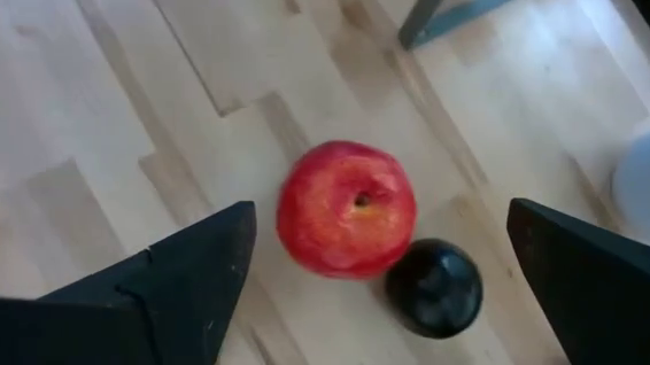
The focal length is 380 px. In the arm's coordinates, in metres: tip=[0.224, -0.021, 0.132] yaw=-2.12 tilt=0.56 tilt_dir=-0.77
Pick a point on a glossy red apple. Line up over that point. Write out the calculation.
Glossy red apple: at (346, 209)
Spot straight below the gripper: (356, 223)
Gap right in the image ≈ -0.006 m
Gap up in the image ≈ 0.007 m
Image right, in the arm's axes = (cos(yaw), sin(yaw)) = (cos(-2.12), sin(-2.12)) = (-0.522, -0.853)
Image up, in the arm's axes = (-sin(yaw), cos(yaw)) = (0.853, -0.522)
Move = gap right × image right + gap up × image up = -0.006 × (-0.522, -0.853) + 0.007 × (0.853, -0.522) = (0.009, 0.001) m
Goal = tip + move = (0.224, -0.021) + (0.009, 0.001) = (0.233, -0.020) m
Distance to move = √(0.009² + 0.001²) = 0.009 m
Lined up already (within 0.02 m)? 0.009 < 0.02, so yes
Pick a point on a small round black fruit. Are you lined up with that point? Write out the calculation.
Small round black fruit: at (434, 288)
Spot straight below the gripper: (356, 223)
Gap right in the image ≈ 0.048 m
Gap up in the image ≈ -0.036 m
Image right, in the arm's axes = (cos(yaw), sin(yaw)) = (cos(-2.12), sin(-2.12)) = (-0.522, -0.853)
Image up, in the arm's axes = (-sin(yaw), cos(yaw)) = (0.853, -0.522)
Move = gap right × image right + gap up × image up = 0.048 × (-0.522, -0.853) + (-0.036) × (0.853, -0.522) = (-0.056, -0.022) m
Goal = tip + move = (0.224, -0.021) + (-0.056, -0.022) = (0.168, -0.043) m
Distance to move = √((-0.056)² + (-0.022)²) = 0.060 m
Lined up (within 0.02 m)? 0.060 ≥ 0.02, so no
